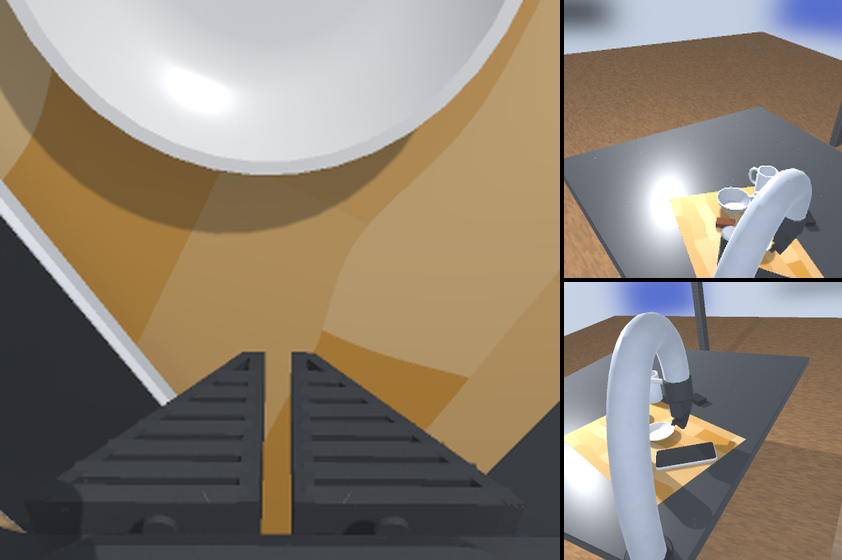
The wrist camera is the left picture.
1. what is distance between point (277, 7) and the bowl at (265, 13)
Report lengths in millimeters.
Approximately 3 mm
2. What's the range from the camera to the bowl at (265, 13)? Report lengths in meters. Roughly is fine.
Approximately 0.14 m
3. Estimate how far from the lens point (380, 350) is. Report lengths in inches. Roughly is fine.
Approximately 7 in
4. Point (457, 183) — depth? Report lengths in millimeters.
Approximately 161 mm
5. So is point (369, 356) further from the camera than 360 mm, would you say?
No
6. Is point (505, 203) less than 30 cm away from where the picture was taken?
Yes
